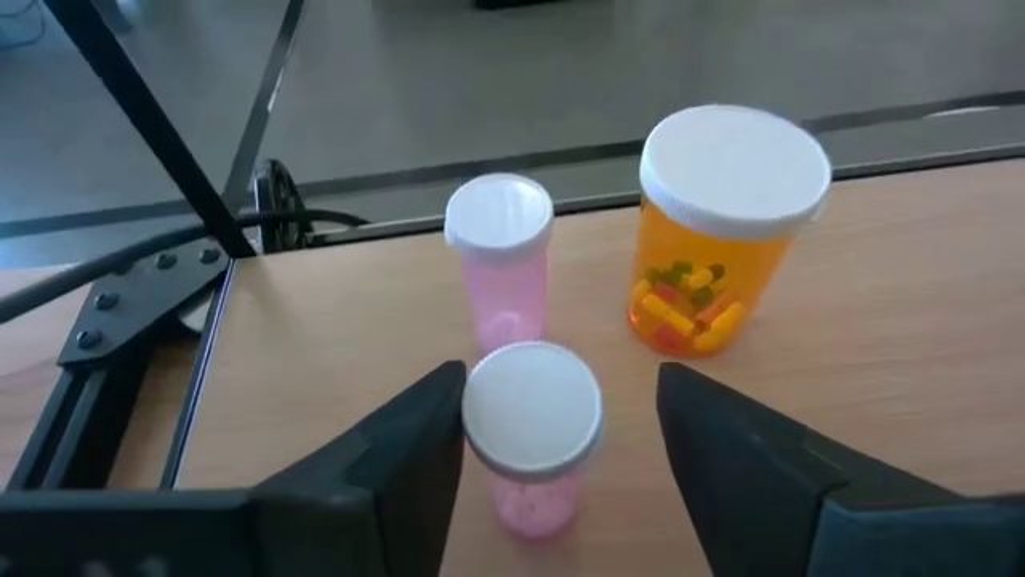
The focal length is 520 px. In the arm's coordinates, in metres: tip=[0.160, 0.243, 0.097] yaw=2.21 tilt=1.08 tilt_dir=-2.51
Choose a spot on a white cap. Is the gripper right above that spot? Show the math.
White cap: at (529, 433)
Spot straight below the gripper: (565, 384)
Offset right in the picture ≈ -0.008 m
Offset up in the picture ≈ -0.015 m
Picture right, in the arm's axes = (cos(yaw), sin(yaw)) = (cos(2.21), sin(2.21)) = (-0.597, 0.803)
Picture up, in the arm's axes = (-sin(yaw), cos(yaw)) = (-0.803, -0.597)
Move = offset right × picture right + offset up × picture up = -0.008 × (-0.597, 0.803) + (-0.015) × (-0.803, -0.597) = (0.017, 0.003) m
Goal = tip + move = (0.160, 0.243) + (0.017, 0.003) = (0.177, 0.246) m
Distance to move = √(0.017² + 0.003²) = 0.017 m
Lined up (within 0.02 m)? 0.017 < 0.02, so yes
